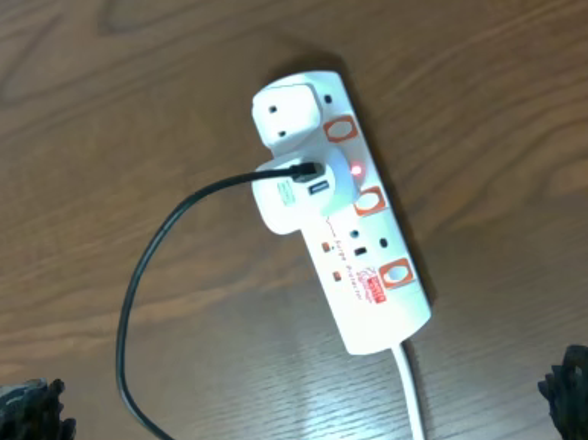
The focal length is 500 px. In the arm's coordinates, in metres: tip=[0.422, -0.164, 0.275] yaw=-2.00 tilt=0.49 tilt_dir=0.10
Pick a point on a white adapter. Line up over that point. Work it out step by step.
White adapter: at (331, 204)
Going straight down, the gripper lands at: (386, 268)
Offset right in the picture ~ -0.034 m
Offset up in the picture ~ 0.043 m
Picture right, in the arm's axes = (cos(yaw), sin(yaw)) = (cos(-2.00), sin(-2.00)) = (-0.416, -0.909)
Picture up, in the arm's axes = (-sin(yaw), cos(yaw)) = (0.909, -0.416)
Move = offset right * picture right + offset up * picture up = -0.034 * (-0.416, -0.909) + 0.043 * (0.909, -0.416) = (0.053, 0.013) m
New position = tip + move = (0.422, -0.164) + (0.053, 0.013) = (0.475, -0.151) m
Length of the move = sqrt(0.053**2 + 0.013**2) = 0.055 m
Lined up to begin with (within 0.02 m)? 0.055 >= 0.02, so no
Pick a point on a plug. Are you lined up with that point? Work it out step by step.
Plug: at (300, 197)
Going straight down, the gripper lands at: (386, 268)
Offset right in the picture ~ -0.054 m
Offset up in the picture ~ 0.048 m
Picture right, in the arm's axes = (cos(yaw), sin(yaw)) = (cos(-2.00), sin(-2.00)) = (-0.416, -0.909)
Picture up, in the arm's axes = (-sin(yaw), cos(yaw)) = (0.909, -0.416)
Move = offset right * picture right + offset up * picture up = -0.054 * (-0.416, -0.909) + 0.048 * (0.909, -0.416) = (0.066, 0.029) m
New position = tip + move = (0.422, -0.164) + (0.066, 0.029) = (0.488, -0.135) m
Length of the move = sqrt(0.066**2 + 0.029**2) = 0.072 m
Lined up (within 0.02 m)? 0.072 >= 0.02, so no
